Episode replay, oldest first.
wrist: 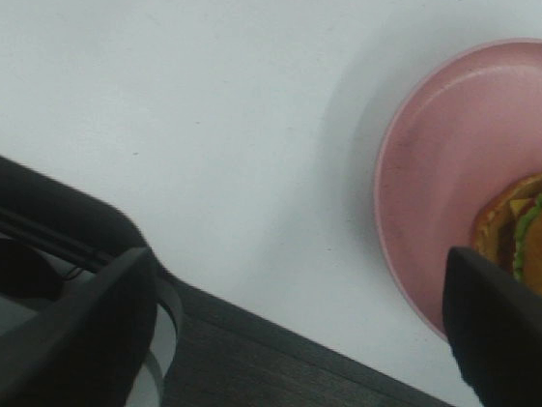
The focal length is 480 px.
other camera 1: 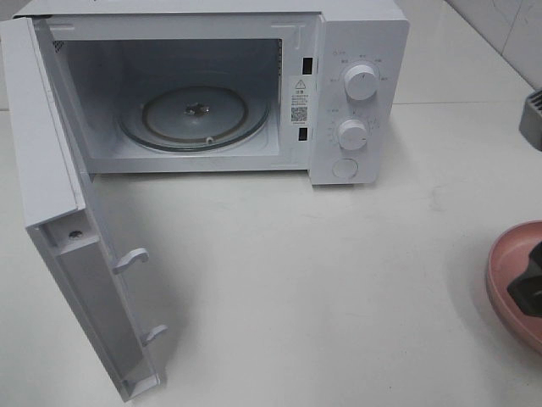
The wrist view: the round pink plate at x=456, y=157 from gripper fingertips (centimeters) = 23.2
